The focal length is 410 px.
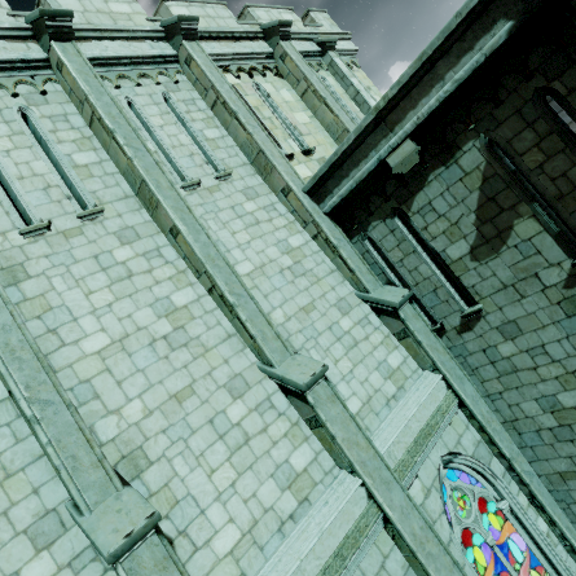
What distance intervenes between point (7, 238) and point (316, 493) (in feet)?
20.2

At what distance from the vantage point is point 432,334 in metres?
9.12

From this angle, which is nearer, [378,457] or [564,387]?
[378,457]

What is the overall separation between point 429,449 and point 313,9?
600 inches

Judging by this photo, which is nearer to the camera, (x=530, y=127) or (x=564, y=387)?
(x=530, y=127)

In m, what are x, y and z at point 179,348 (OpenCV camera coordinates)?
(-1.76, 0.97, 6.52)

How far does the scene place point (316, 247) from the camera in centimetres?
946

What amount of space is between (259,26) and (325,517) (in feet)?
43.4

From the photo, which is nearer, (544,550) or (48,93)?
(48,93)

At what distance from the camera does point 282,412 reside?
6875 mm

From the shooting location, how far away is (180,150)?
8803 millimetres

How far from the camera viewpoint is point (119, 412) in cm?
559

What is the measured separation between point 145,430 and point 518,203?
6.94 m

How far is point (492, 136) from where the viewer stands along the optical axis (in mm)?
7132

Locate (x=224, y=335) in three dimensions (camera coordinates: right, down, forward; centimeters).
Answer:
(-112, 82, 707)

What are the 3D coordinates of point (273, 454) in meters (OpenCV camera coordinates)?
(-0.24, 2.57, 6.41)

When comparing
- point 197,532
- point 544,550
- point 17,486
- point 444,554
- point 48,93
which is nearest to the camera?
point 17,486

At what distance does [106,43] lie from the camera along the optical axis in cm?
878

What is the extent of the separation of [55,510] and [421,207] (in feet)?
25.3

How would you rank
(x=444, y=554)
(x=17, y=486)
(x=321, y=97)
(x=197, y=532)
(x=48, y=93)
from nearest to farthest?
(x=17, y=486)
(x=197, y=532)
(x=444, y=554)
(x=48, y=93)
(x=321, y=97)

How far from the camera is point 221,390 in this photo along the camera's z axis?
21.4 ft

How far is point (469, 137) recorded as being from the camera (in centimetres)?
735

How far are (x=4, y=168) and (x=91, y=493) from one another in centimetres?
530
